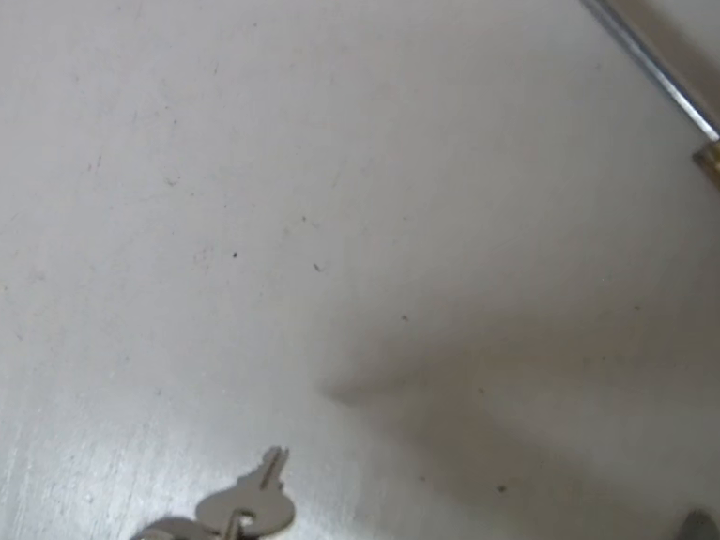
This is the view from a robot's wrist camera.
**i need the depth for the spot at 243,344**
5.5 inches

**How far into the scene is the spot at 174,189, counting from the camera?**
5.6 inches

**Depth of the spot at 240,161 from the viewer?**
5.4 inches

**Camera-to-spot at 536,69 range?**
4.9 inches

